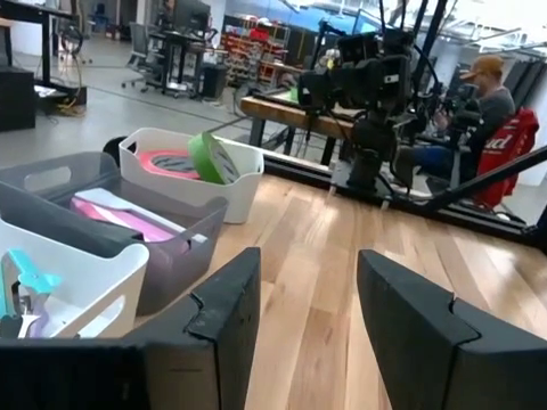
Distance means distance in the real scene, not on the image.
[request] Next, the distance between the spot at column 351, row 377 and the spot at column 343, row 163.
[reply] Around 59.8 cm
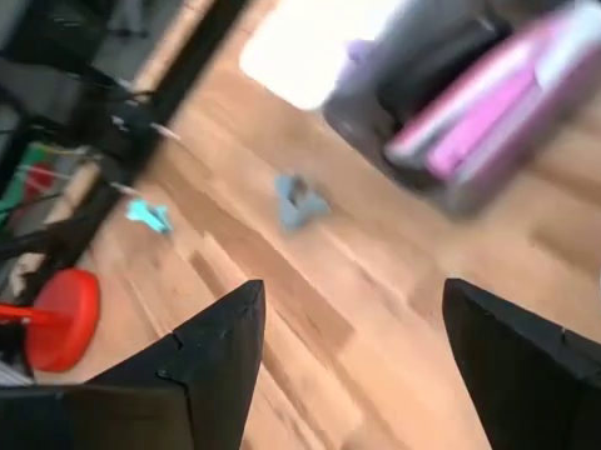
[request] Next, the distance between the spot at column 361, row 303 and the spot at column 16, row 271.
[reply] Around 67.3 cm
